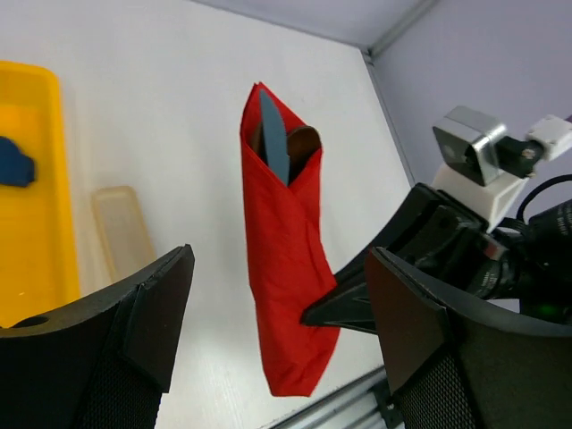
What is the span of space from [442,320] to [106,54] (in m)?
0.576

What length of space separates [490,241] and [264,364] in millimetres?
171

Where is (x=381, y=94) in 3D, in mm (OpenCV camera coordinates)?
(239, -310, 887)

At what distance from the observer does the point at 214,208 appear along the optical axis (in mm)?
513

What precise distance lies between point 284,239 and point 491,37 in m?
0.778

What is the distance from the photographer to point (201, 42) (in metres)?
0.606

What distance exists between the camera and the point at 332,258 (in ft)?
1.989

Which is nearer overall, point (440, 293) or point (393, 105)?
point (440, 293)

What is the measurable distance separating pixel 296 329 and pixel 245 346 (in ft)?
0.855

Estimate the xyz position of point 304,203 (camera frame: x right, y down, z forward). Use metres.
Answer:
(0.010, -0.008, 0.209)

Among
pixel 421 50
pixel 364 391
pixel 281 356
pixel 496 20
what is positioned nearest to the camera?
pixel 281 356

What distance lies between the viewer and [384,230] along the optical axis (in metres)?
0.266

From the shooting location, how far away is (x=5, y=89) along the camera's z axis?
389 mm

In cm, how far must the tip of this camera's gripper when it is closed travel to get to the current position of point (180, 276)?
4.1

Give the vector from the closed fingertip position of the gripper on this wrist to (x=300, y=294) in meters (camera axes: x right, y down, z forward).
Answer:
(0.012, 0.033, 0.082)

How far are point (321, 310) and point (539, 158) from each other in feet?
0.526

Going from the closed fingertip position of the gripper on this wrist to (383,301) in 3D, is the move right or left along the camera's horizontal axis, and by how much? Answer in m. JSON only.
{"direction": "right", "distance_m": 0.038}

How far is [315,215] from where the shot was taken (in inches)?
8.58

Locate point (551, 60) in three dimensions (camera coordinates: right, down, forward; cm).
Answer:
(49.8, -29.3, 65.3)

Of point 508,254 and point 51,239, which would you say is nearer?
point 508,254

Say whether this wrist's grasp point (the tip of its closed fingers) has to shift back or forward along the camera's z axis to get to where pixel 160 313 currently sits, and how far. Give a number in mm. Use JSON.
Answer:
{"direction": "back", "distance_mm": 43}

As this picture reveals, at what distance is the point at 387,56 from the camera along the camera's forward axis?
3.048 feet

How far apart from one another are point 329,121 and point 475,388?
70.0 cm

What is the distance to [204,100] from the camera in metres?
0.567

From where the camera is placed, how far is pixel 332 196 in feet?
2.158

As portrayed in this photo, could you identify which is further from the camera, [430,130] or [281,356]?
[430,130]

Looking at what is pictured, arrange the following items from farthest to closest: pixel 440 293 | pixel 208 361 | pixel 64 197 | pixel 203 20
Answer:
pixel 203 20, pixel 208 361, pixel 64 197, pixel 440 293
